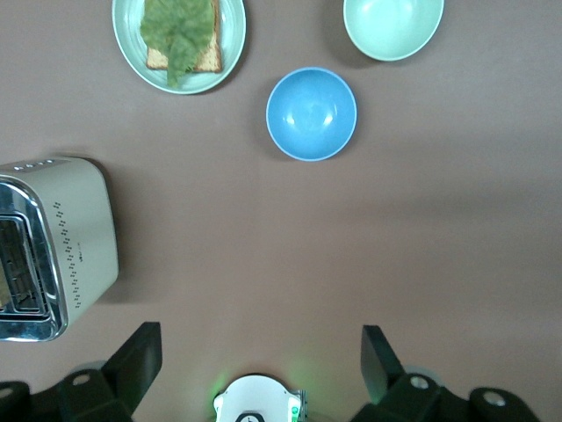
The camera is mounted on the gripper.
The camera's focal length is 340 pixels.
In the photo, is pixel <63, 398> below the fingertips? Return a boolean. true
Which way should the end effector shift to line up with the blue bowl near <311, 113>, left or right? right
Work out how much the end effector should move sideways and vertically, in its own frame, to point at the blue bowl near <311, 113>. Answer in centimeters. right 5.4 cm, up 19.0 cm
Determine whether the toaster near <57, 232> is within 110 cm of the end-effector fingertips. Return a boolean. true
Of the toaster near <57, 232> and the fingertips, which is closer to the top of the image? the toaster near <57, 232>
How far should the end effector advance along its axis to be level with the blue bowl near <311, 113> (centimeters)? 40.2 cm
